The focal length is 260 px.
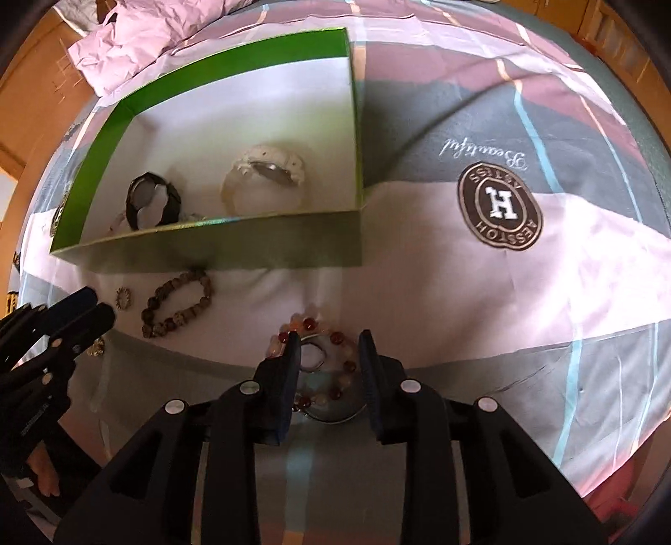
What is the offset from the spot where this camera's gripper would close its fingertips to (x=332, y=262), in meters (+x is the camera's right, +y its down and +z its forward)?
(0.000, -0.043, 0.032)

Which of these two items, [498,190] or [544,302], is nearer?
[544,302]

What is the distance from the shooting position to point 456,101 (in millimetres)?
202

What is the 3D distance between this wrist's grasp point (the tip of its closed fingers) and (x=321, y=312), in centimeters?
3.7

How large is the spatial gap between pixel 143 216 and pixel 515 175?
13.96 inches

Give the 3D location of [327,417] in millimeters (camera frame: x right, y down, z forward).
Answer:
(-2, 90, 144)

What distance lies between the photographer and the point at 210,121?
230mm

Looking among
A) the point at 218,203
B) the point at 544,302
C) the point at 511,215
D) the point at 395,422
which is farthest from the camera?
the point at 218,203

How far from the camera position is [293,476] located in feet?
0.44

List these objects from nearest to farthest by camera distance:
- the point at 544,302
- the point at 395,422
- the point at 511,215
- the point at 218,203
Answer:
1. the point at 395,422
2. the point at 544,302
3. the point at 511,215
4. the point at 218,203

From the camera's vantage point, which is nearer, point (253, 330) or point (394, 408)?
point (394, 408)

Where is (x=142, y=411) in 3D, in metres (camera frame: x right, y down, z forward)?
(-0.162, 0.118, 0.153)

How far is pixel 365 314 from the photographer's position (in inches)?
6.31

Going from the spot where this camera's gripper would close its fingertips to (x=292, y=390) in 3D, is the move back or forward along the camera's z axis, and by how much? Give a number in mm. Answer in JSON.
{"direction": "back", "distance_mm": 43}

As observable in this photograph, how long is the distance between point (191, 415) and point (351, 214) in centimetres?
9.4

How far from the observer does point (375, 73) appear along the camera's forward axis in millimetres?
227

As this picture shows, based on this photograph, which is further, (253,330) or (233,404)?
(253,330)

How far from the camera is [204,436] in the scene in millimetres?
63

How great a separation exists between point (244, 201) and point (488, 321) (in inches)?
7.83

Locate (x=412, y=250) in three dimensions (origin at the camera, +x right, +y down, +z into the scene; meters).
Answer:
(0.055, -0.016, 0.168)

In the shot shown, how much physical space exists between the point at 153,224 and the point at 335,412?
225mm

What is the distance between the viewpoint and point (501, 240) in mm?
160

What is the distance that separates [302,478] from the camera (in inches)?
5.21

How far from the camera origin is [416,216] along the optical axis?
17.4 cm

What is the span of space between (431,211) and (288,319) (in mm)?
125

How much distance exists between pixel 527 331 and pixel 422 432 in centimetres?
13.4

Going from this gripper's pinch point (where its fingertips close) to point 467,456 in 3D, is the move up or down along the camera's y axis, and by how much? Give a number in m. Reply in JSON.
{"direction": "down", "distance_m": 0.020}
